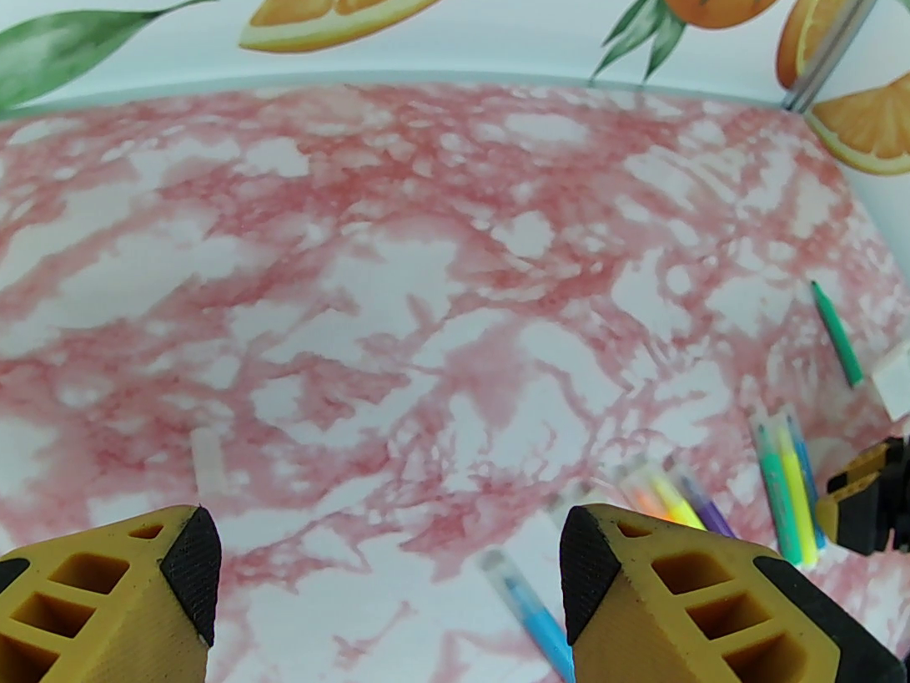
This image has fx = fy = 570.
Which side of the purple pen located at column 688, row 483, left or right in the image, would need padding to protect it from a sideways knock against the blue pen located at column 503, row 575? left
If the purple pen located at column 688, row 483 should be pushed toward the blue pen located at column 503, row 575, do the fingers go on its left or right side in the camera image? right
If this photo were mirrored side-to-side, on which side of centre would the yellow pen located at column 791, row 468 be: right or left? left
